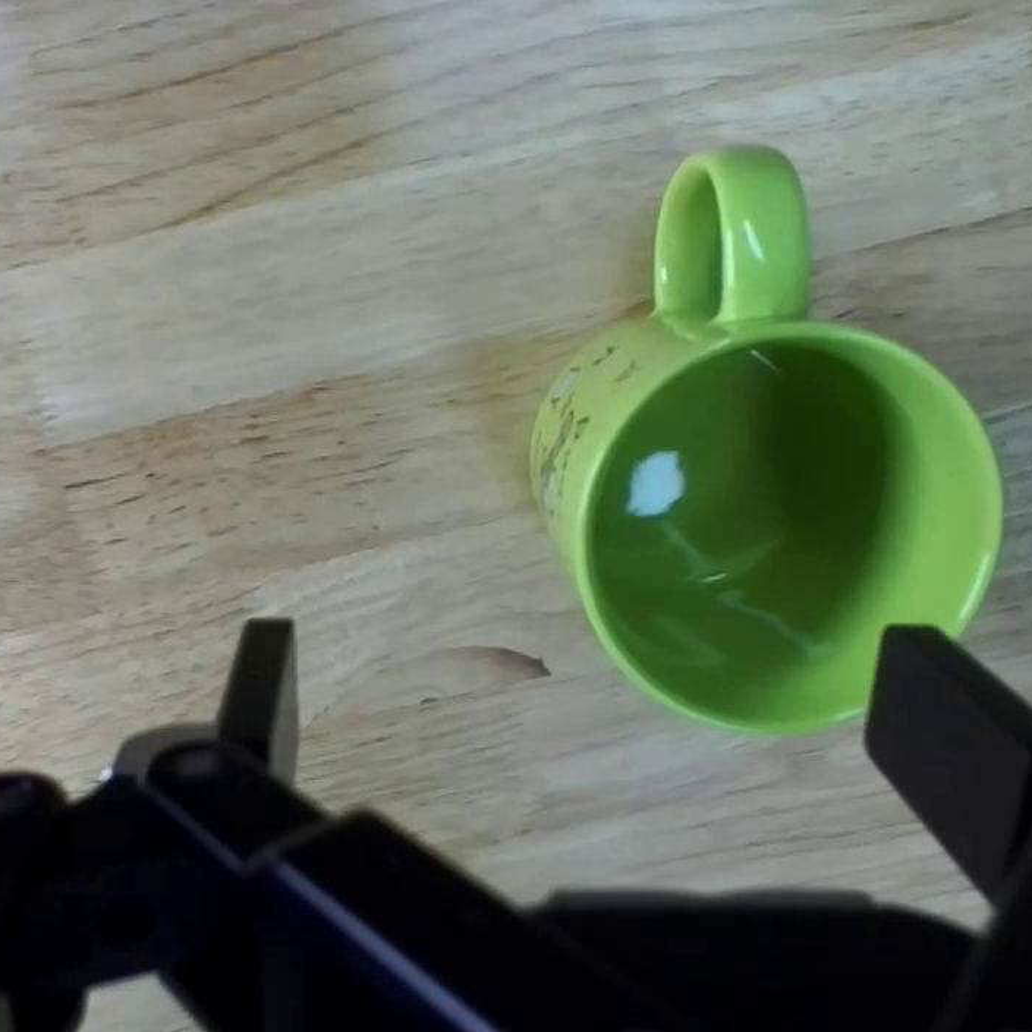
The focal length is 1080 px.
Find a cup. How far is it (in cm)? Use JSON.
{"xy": [770, 478], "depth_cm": 30.0}
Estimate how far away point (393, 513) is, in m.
0.32
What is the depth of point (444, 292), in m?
0.30
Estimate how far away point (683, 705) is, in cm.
22.5
